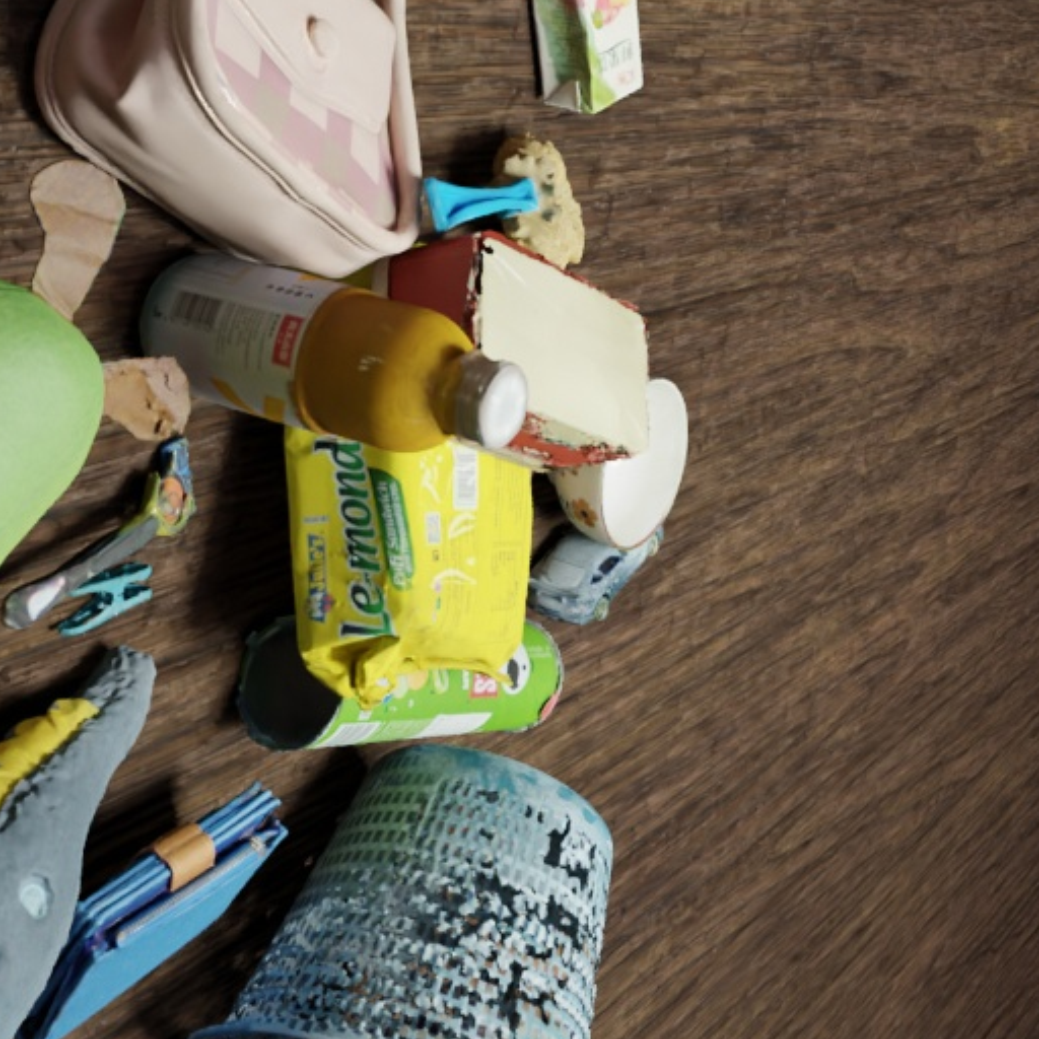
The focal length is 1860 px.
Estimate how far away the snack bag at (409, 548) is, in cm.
96.2
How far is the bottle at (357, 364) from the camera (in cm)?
82.6
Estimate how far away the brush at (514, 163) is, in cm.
98.5
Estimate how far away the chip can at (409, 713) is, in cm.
105.0
